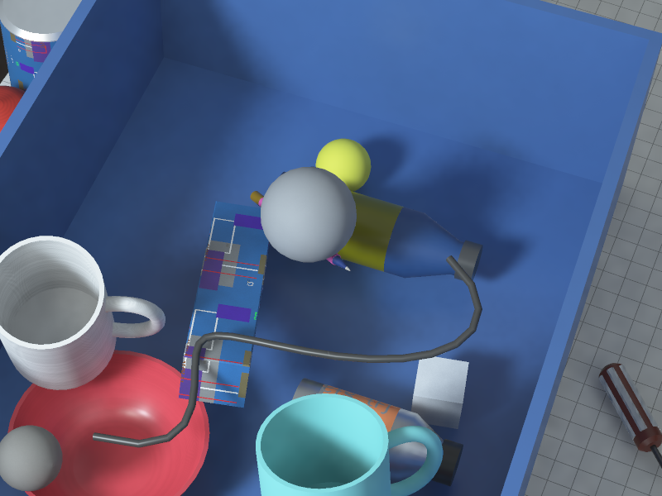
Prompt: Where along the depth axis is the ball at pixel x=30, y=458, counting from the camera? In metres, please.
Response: 1.08 m

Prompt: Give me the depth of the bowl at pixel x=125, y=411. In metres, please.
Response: 1.19 m

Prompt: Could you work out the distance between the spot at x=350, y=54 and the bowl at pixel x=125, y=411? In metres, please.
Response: 0.34 m

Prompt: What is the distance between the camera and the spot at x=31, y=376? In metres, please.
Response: 1.14 m

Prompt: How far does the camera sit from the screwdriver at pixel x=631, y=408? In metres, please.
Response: 1.20 m

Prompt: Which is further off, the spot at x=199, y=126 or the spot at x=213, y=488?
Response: the spot at x=199, y=126

